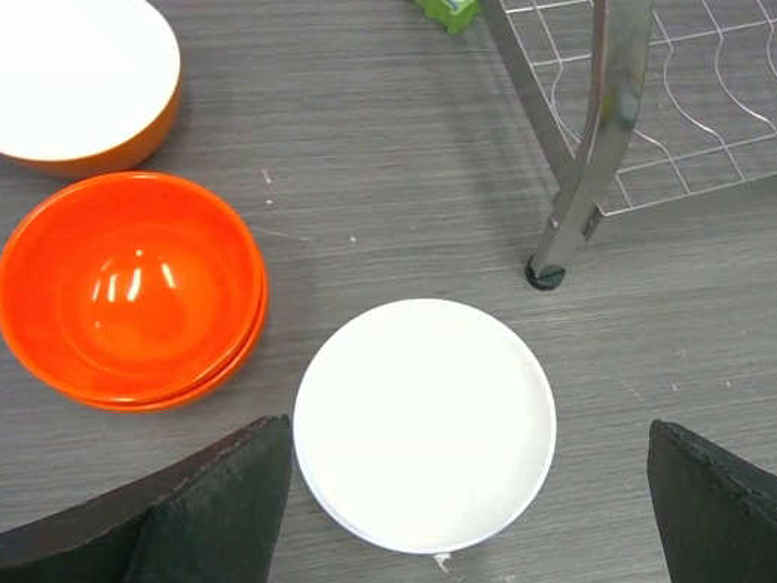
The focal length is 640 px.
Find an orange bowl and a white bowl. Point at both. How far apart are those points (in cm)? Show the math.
Orange bowl: at (131, 290), depth ≈ 31.1 cm
White bowl: at (425, 424), depth ≈ 29.3 cm
Difference in the image plane ≈ 15.8 cm
Depth difference = 31.1 - 29.3 = 1.8 cm
Total distance = √(difference in the image plane² + depth difference²) = √(15.8² + 1.8²) = 15.9 cm
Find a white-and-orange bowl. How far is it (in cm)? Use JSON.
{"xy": [57, 78], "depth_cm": 34.4}
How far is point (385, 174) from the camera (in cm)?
39.9
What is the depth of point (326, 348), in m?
0.29
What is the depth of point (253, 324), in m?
0.30
